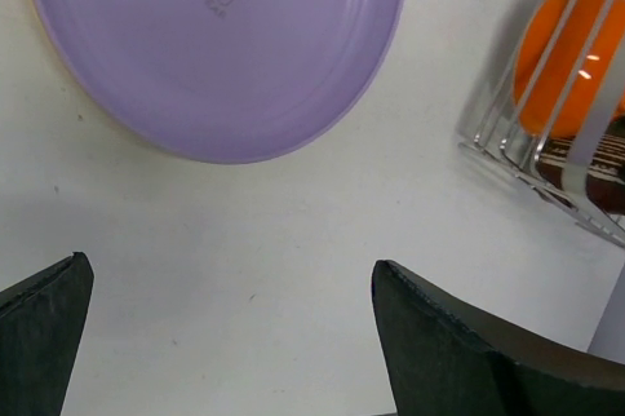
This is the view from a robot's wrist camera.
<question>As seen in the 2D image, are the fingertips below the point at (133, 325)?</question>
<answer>No.</answer>
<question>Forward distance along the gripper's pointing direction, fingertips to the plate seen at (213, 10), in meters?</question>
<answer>0.167 m ahead.</answer>
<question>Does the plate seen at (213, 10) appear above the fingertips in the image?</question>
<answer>Yes.</answer>
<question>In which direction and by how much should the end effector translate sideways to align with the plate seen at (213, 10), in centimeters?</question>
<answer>Close to 1.5 cm to the left.</answer>
